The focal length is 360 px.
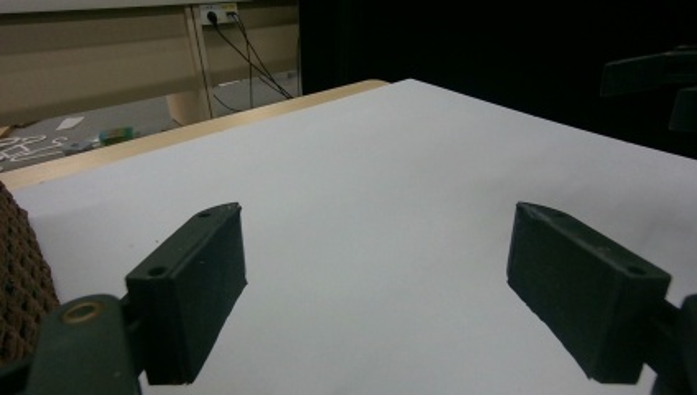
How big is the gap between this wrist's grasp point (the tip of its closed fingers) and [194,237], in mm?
56

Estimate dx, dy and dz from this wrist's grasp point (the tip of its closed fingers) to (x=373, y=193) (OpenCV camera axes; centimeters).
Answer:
(1.7, -1.0, 25.0)

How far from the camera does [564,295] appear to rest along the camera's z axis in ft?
0.259

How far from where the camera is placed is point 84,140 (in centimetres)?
183.6

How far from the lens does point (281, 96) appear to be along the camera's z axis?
6.605ft

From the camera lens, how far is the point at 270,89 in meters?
1.951

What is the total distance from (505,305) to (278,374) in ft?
0.528

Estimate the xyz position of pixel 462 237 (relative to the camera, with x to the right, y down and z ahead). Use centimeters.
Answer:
(10.2, 3.6, 31.1)

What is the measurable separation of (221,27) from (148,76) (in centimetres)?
38.2

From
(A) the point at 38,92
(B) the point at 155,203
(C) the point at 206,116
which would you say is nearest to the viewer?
(B) the point at 155,203

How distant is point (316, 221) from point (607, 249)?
0.261 m

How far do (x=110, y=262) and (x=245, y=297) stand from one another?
111 mm

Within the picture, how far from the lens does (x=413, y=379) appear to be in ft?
0.662

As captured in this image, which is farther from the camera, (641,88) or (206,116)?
(206,116)

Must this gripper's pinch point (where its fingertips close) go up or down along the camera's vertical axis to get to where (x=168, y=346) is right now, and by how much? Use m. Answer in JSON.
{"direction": "down", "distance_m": 0.022}

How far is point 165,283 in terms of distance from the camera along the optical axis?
65 mm

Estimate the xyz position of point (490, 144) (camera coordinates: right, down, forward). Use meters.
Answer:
(0.193, -0.071, 0.475)

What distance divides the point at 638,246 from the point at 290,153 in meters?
0.359

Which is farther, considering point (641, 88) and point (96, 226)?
point (96, 226)

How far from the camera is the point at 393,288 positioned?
0.846 ft

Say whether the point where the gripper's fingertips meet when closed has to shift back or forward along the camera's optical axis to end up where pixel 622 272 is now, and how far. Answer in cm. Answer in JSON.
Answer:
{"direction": "back", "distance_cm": 4.7}

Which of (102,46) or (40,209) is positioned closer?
(40,209)

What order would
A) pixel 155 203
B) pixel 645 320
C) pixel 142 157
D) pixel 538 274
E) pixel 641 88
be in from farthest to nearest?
pixel 142 157, pixel 155 203, pixel 641 88, pixel 538 274, pixel 645 320

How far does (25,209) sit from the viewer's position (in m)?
0.313

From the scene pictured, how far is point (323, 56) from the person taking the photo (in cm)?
154.4

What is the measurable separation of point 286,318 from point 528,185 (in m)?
0.301

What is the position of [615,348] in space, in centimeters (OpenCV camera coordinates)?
(5.2, 2.9, 6.8)
